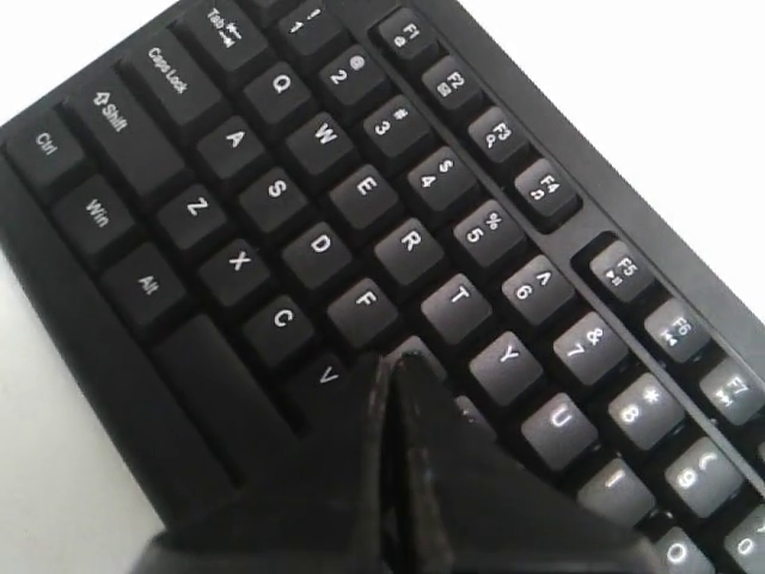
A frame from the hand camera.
From the fingertips, the distance to the keyboard seen at [277, 190] comes to 7.1 cm.
